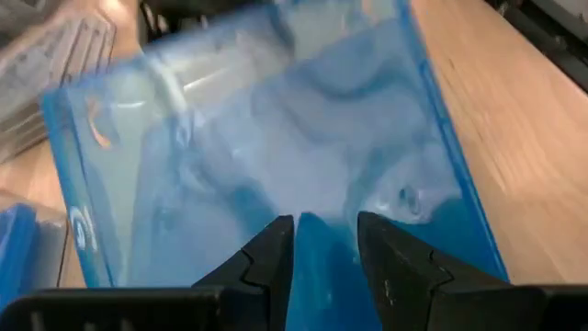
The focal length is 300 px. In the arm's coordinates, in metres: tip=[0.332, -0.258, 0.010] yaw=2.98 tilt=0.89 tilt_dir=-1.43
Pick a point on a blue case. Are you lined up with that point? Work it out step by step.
Blue case: pixel (272, 118)
Where the gripper would land if lowered straight down: (338, 235)
Gap right in the picture ≈ -0.028 m
Gap up in the picture ≈ 0.062 m
Picture right, in the arm's axes = (cos(yaw), sin(yaw)) = (cos(2.98), sin(2.98)) = (-0.987, 0.161)
Picture up, in the arm's axes = (-sin(yaw), cos(yaw)) = (-0.161, -0.987)
Move = gap right * picture right + gap up * picture up = -0.028 * (-0.987, 0.161) + 0.062 * (-0.161, -0.987) = (0.018, -0.066) m
New position = tip + move = (0.332, -0.258) + (0.018, -0.066) = (0.350, -0.324) m
Length of the move = sqrt(0.018^2 + (-0.066)^2) = 0.068 m
Lined up (within 0.02 m)? 0.068 >= 0.02, so no
